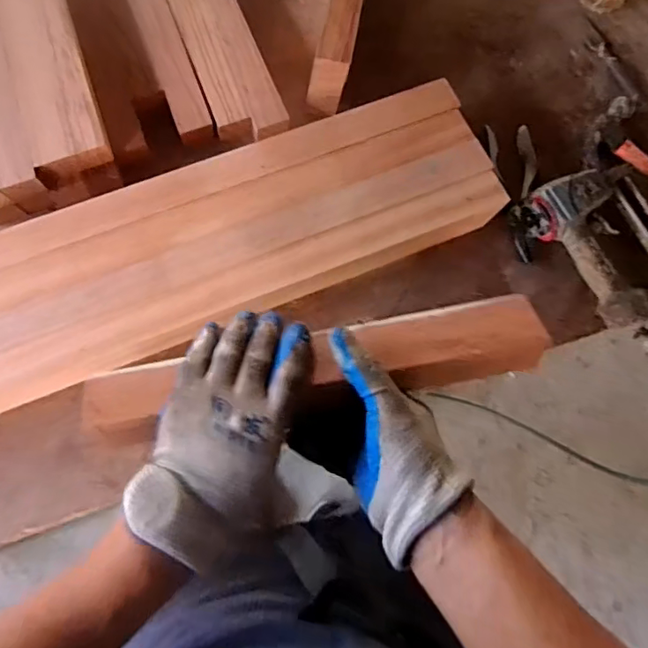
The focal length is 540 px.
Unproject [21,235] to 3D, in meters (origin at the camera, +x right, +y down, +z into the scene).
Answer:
(-0.349, -0.102, 0.571)

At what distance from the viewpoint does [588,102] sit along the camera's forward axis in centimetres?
77.0

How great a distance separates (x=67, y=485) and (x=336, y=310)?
373 millimetres

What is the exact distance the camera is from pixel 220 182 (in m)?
0.619

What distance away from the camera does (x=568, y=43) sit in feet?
2.603

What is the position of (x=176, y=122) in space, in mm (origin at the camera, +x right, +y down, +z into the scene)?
(-199, -272, 664)

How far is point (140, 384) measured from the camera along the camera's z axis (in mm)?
464

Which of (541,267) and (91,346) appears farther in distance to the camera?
(541,267)

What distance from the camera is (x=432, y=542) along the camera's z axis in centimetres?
40.9

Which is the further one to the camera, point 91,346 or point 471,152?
point 471,152

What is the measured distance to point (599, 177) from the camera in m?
0.692

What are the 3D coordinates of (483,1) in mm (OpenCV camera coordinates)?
(248, -507, 787)

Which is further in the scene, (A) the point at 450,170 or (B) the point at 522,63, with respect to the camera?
(B) the point at 522,63

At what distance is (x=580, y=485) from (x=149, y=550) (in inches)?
50.90

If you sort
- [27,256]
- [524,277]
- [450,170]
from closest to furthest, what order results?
[27,256] → [450,170] → [524,277]

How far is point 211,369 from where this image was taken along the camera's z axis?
0.422 m

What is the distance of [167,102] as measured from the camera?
66.6cm

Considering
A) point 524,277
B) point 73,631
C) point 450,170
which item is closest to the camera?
point 73,631

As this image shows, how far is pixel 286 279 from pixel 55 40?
43.4cm

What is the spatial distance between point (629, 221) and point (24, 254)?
28.89 inches

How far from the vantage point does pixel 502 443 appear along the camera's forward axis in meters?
1.433

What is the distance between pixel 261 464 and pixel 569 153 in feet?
2.012

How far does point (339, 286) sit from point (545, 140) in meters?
0.363
